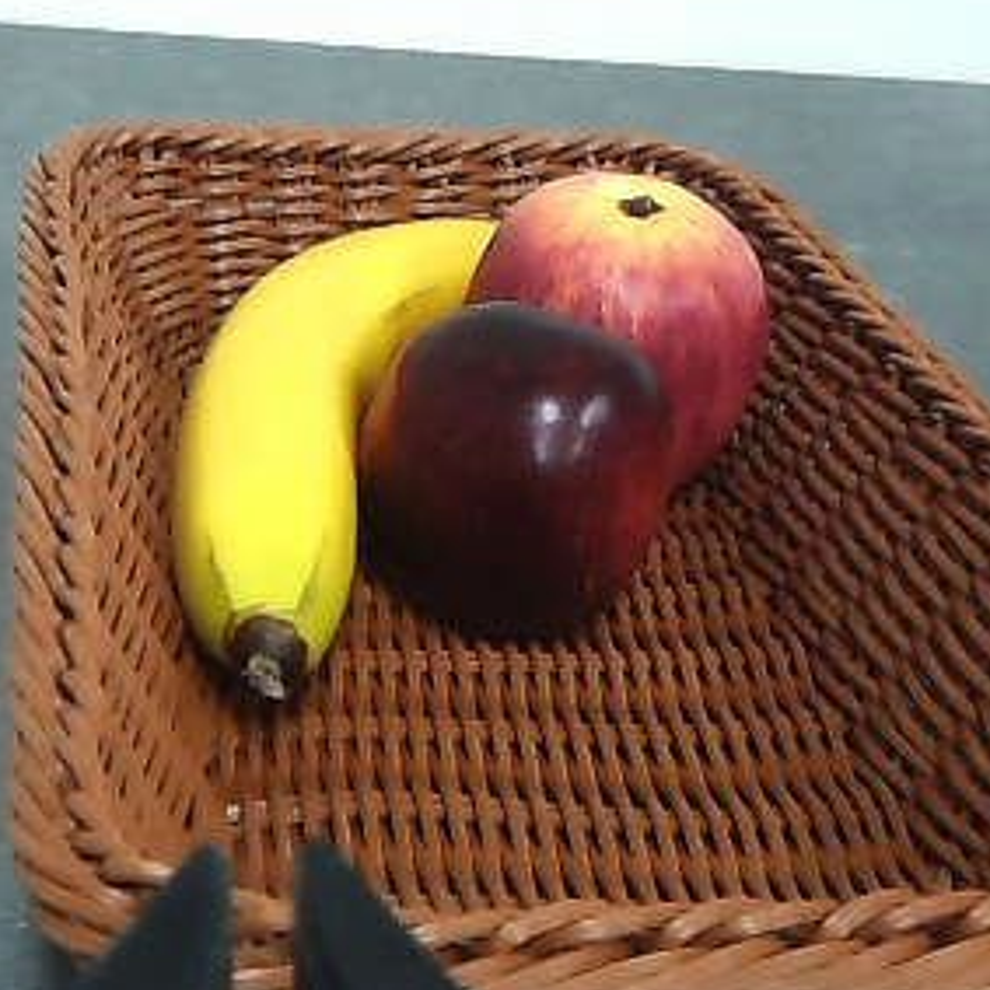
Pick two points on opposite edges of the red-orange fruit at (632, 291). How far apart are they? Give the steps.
Physical size: about 6.7 cm
Opposite edges: (535, 194), (743, 402)
Size in the image = sqrt((743 - 535)^2 + (402 - 194)^2) = 294 px
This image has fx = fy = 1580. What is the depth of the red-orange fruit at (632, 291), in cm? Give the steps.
Distance = focal length * physical size / size in the image = 1580 * 6.7 / 294 = 36.0 cm
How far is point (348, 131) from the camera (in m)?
0.436
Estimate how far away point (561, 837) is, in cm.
28.6
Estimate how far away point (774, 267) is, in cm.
39.1
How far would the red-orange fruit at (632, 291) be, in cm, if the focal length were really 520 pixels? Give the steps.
Distance = focal length * physical size / size in the image = 520 * 6.7 / 294 = 11.9 cm
